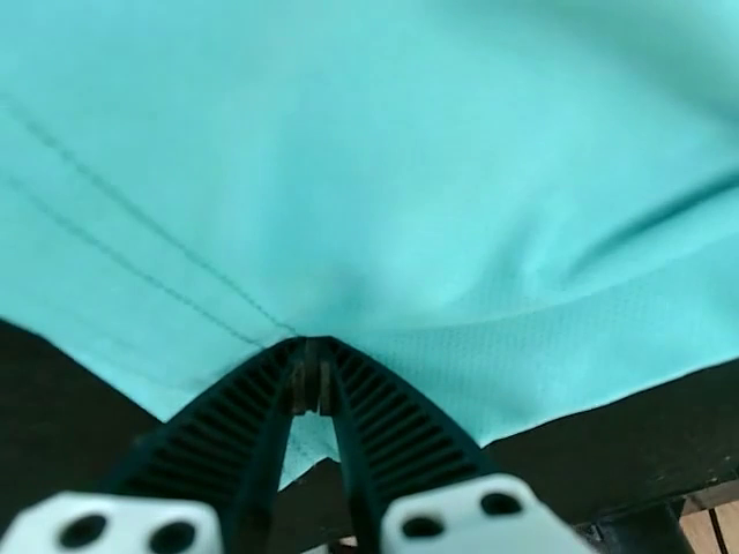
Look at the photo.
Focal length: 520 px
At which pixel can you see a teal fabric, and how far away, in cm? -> (404, 173), 10.2 cm
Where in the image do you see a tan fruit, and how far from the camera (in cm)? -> Can't see any tan fruit
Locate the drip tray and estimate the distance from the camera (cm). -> No drip tray in this image
